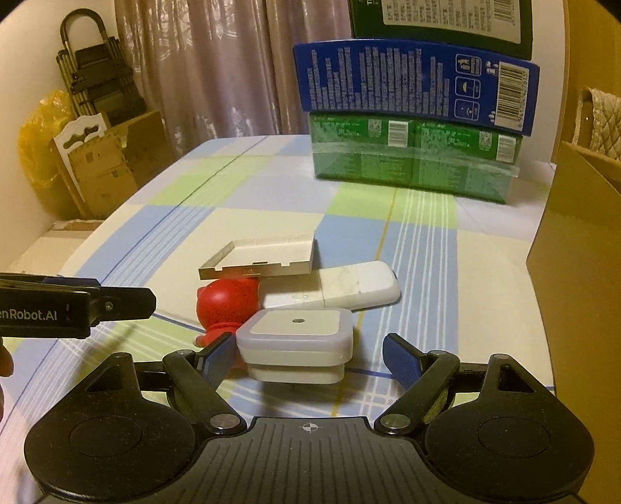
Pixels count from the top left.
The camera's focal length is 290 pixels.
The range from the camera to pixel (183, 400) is seven centimetres.
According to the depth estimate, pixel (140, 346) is twenty-one centimetres from the camera.
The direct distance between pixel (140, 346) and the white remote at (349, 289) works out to eighteen centimetres.
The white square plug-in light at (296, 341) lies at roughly fourteen centimetres from the camera.
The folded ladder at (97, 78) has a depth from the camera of one hundred six centimetres.
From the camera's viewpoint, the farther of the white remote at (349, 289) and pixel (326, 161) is pixel (326, 161).
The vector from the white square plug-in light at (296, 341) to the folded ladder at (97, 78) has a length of one hundred ninety centimetres.
